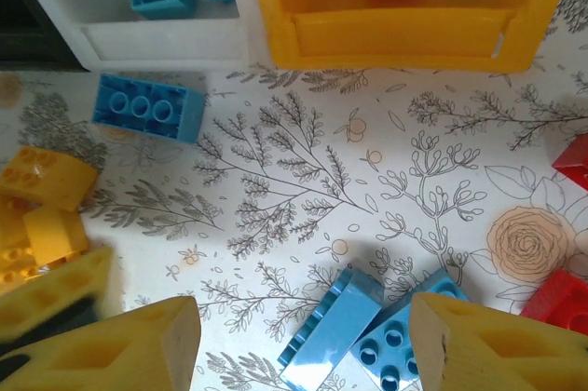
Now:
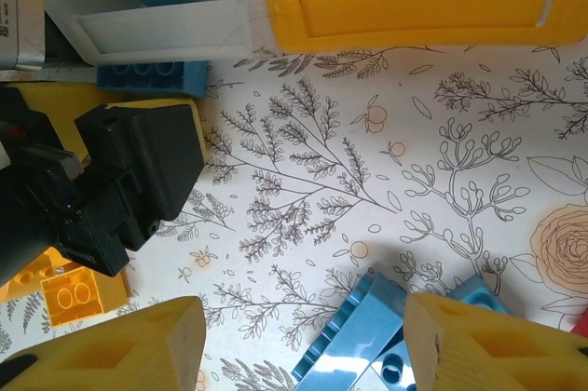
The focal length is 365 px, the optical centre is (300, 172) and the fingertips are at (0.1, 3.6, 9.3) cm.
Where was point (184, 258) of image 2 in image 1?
[172, 256]
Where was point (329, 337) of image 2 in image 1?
[312, 325]
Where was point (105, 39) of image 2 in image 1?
[106, 47]
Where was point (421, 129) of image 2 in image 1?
[396, 140]
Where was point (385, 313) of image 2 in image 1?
[364, 302]
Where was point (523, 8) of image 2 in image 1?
[481, 42]
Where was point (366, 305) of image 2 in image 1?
[347, 295]
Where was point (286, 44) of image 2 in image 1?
[280, 61]
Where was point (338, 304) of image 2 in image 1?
[319, 297]
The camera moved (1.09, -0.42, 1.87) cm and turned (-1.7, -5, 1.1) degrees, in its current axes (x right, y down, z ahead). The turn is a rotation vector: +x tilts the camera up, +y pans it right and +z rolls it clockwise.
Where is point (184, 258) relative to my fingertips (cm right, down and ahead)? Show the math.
In image 1: (172, 256)
Lens distortion: small
With the camera's turn undone = (172, 256) rotated by (1.7, 5, -1.1) degrees = (209, 245)
Shift in x = 209 − 184 = 25 px
Pixels from centre = 209 − 300 = -91 px
Depth = (focal length × move right − pixels from centre × move ahead) ÷ shift = (365 × 1.09 − (-91) × 1.87) ÷ 25 = (397.85 − (-170.17)) ÷ 25 = 568.02 ÷ 25 = 22.7 cm
Right of the camera = (x − centre x) × depth ÷ focal length = (184 − 300) × 22.7 ÷ 365 = -7.2 cm
Down from the camera = (y − centre y) × depth ÷ focal length = (258 − 172) × 22.7 ÷ 365 = 5.3 cm
From the fingertips = (right, down, depth) − fingertips = (-7.2, 5.3, 22.7) − (0.1, 3.6, 9.3) = (-7.3, 1.7, 13.4) cm
Is that point where the fingertips would close? no
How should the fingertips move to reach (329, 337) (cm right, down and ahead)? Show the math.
In image 1: (312, 325)
Lens distortion: small
With the camera's turn undone = (312, 325) rotated by (1.7, 5, -1.1) degrees = (347, 313)
Shift in y = 313 − 337 = -24 px
Pixels from centre = 313 − 172 = 141 px
Depth = (focal length × move down − pixels from centre × move ahead) ÷ shift = (365 × (-0.42) − 141 × 1.87) ÷ (-24) = (-153.3 − 263.67) ÷ (-24) = -416.97 ÷ (-24) = 17.4 cm
Right of the camera = (x − centre x) × depth ÷ focal length = (329 − 300) × 17.4 ÷ 365 = 1.4 cm
Down from the camera = (y − centre y) × depth ÷ focal length = (337 − 172) × 17.4 ÷ 365 = 7.9 cm
From the fingertips = (right, down, depth) − fingertips = (1.4, 7.9, 17.4) − (0.1, 3.6, 9.3) = (1.3, 4.3, 8.1) cm
Is that point where the fingertips would close? no
